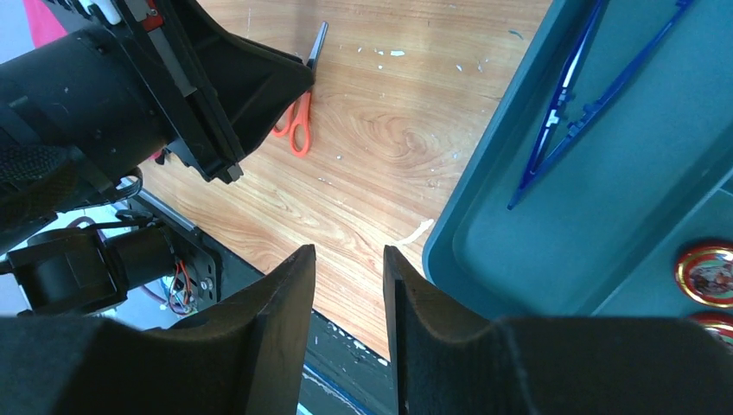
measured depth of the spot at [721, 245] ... 140 millimeters
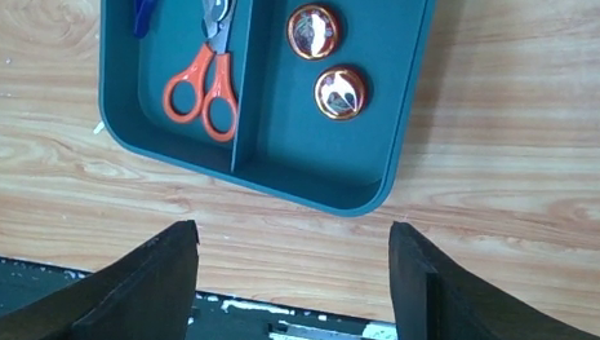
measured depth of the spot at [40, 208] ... 369 millimeters
